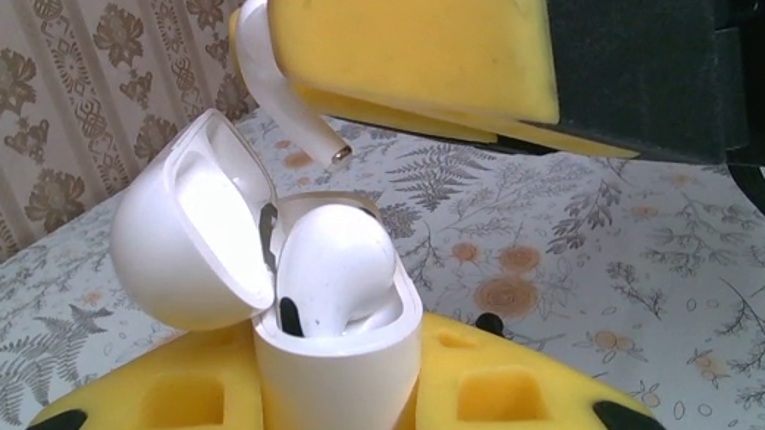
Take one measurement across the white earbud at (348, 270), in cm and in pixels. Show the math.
Real span ≈ 1.4 cm
Edge pixels: (278, 270), (394, 270)
Apparent span = 394 - 278 = 116 px
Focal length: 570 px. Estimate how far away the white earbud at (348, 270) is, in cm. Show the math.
Distance = focal length * real span / apparent span = 570 * 1.4 / 116 = 6.9 cm
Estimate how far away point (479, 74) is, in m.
0.072
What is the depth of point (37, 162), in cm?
58.4
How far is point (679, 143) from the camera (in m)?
0.079
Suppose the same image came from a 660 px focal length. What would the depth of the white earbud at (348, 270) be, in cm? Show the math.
Distance = focal length * real span / apparent span = 660 * 1.4 / 116 = 8.0 cm
